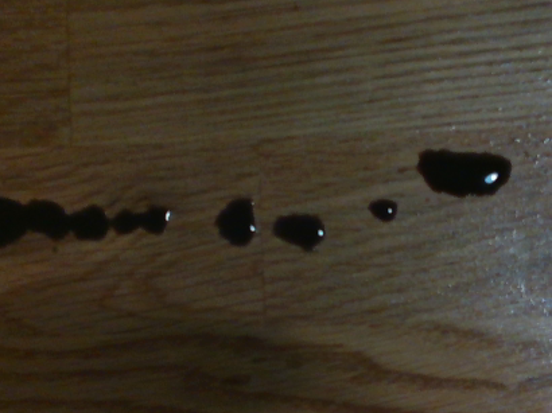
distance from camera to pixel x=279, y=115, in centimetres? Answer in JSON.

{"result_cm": 22.1}

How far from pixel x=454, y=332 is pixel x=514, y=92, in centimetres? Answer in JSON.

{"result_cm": 6.6}

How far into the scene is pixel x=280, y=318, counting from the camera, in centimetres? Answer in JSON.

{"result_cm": 21.6}

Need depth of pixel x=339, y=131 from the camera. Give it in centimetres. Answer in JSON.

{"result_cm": 22.0}

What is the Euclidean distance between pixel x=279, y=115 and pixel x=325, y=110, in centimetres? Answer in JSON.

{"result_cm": 1.2}

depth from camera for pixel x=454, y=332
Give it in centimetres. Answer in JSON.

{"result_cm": 21.3}

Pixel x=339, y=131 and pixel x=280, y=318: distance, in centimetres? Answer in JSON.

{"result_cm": 5.3}

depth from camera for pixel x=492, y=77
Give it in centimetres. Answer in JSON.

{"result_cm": 21.9}

